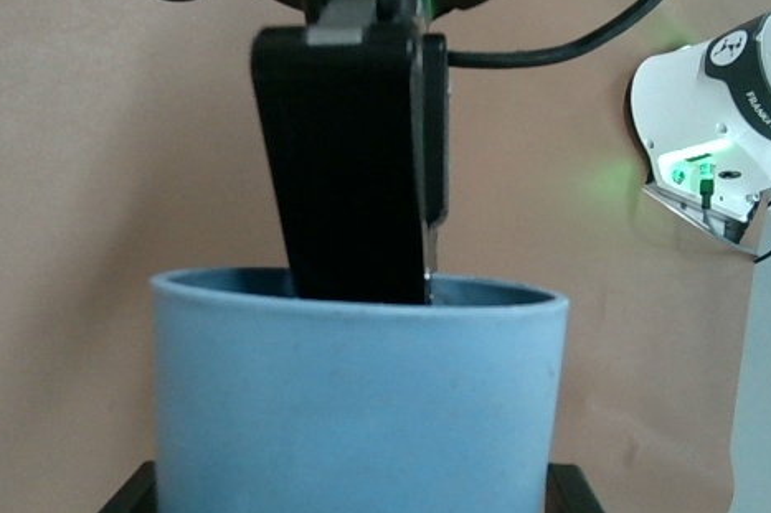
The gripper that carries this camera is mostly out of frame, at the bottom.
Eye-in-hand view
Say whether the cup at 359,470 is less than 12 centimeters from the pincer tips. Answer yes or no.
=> Yes.
